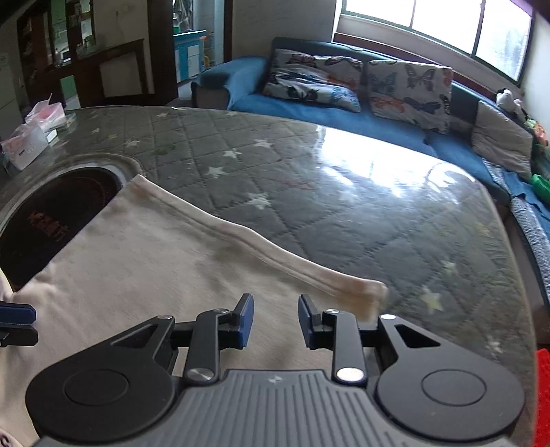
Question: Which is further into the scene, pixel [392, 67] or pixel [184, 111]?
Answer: pixel [392, 67]

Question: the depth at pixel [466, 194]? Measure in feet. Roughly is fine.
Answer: 1

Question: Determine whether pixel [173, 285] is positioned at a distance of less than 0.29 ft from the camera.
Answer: no

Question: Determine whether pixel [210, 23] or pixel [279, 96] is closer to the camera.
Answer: pixel [279, 96]

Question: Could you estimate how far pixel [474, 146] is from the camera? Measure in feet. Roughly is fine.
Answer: 4

